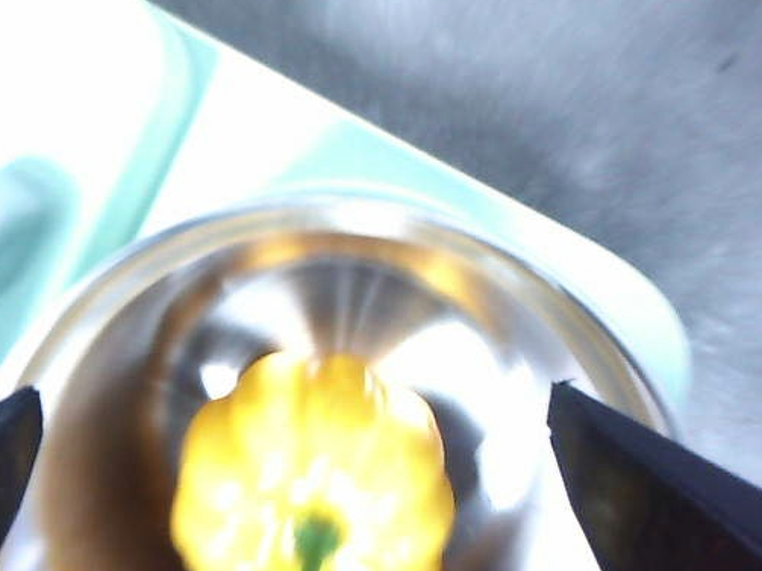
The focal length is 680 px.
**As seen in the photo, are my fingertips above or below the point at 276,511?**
The fingertips appear above the point at 276,511 in the photo.

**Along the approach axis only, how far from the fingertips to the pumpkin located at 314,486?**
It's 3cm.

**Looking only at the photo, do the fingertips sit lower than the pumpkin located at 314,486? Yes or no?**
No.

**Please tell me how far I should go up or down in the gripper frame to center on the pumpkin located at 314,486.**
Move 5cm down.

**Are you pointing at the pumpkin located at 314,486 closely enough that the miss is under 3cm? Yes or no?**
no

